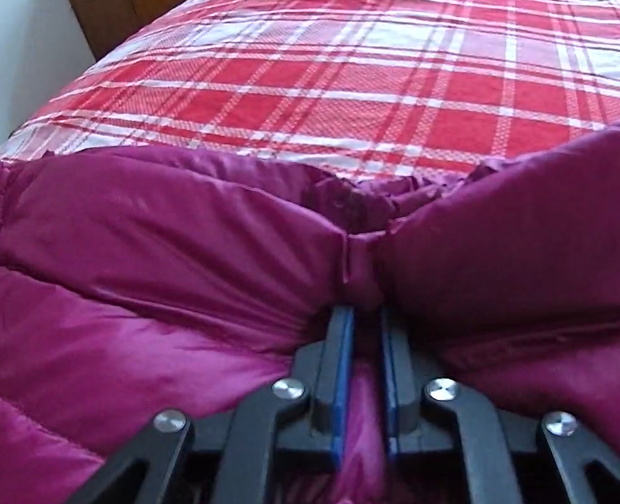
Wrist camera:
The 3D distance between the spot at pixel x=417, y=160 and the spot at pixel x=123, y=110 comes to 22.4 cm.
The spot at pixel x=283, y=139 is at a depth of 19.6 cm.
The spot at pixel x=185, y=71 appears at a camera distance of 27.2 cm.
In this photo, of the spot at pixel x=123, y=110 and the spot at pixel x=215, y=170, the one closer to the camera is the spot at pixel x=215, y=170.
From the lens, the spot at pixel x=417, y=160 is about 16.7 cm away.
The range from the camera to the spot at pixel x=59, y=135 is 26.7 cm.
